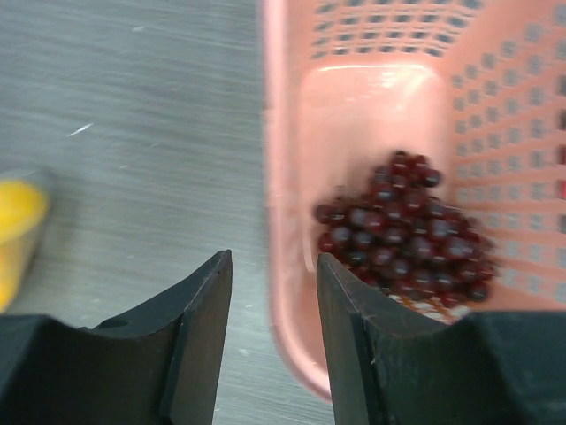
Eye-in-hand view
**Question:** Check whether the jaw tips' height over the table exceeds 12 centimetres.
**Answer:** yes

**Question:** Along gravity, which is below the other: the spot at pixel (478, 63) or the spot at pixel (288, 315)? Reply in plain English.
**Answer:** The one that's lower is the spot at pixel (478, 63).

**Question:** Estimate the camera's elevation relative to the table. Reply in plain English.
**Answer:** The camera is 36.8 centimetres above the table.

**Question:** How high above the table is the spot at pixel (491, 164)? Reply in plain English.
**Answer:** Measured up from the table, the spot at pixel (491, 164) is at 7.2 centimetres.

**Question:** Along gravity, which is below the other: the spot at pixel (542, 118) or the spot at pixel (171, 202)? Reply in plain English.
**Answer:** Of the spot at pixel (542, 118) and the spot at pixel (171, 202), the spot at pixel (171, 202) is lower.

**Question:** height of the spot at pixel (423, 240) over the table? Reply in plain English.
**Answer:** The spot at pixel (423, 240) is 9.7 centimetres above the table.

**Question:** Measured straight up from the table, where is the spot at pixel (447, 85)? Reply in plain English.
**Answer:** Measured up from the table, the spot at pixel (447, 85) is at 1.8 centimetres.

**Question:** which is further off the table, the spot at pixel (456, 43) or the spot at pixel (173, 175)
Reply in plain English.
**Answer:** Of the spot at pixel (456, 43) and the spot at pixel (173, 175), the spot at pixel (456, 43) is higher.

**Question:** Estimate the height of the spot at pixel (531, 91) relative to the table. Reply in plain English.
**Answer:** The spot at pixel (531, 91) is 11.7 centimetres above the table.

